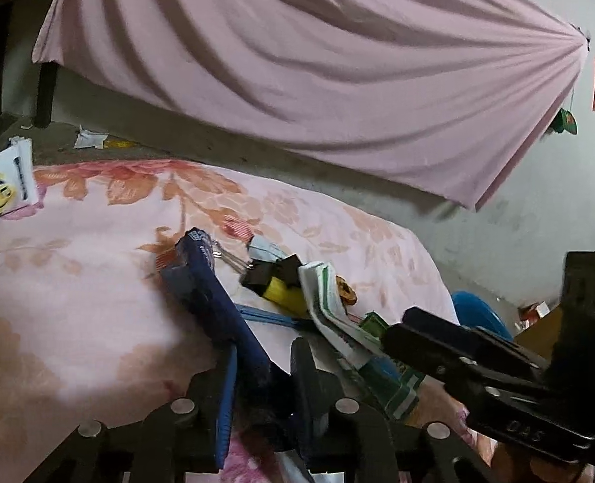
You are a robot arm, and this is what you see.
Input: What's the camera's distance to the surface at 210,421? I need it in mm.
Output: 66 mm.
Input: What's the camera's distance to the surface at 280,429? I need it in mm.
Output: 110 mm.
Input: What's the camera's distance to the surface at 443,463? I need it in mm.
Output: 51 mm.
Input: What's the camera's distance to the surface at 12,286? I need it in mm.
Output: 92 mm.
